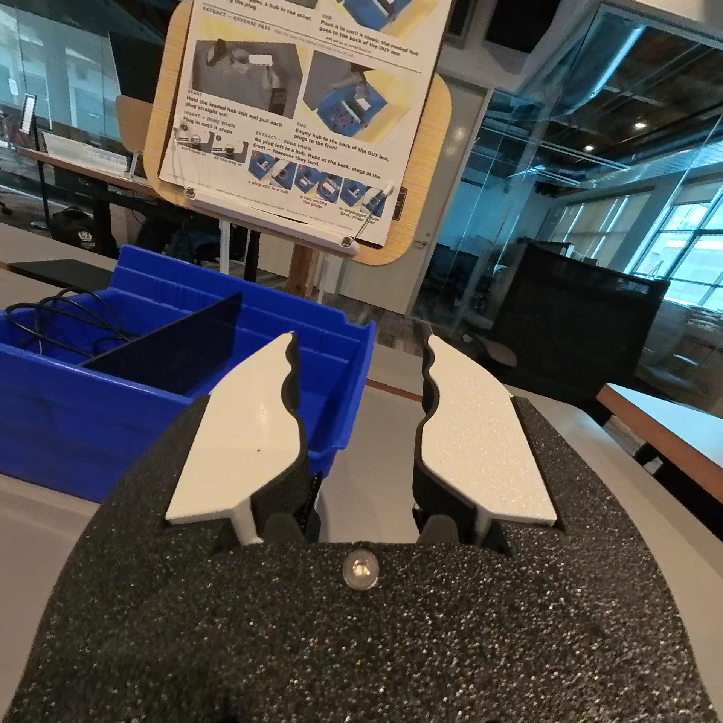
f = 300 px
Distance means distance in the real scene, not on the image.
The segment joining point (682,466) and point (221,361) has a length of 57 cm.
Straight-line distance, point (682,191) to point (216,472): 595 cm.
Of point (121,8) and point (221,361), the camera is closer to point (221,361).
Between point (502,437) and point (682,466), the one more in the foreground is point (502,437).
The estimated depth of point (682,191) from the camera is 382 cm.
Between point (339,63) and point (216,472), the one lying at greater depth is point (339,63).
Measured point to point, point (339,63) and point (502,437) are 46 cm apart.
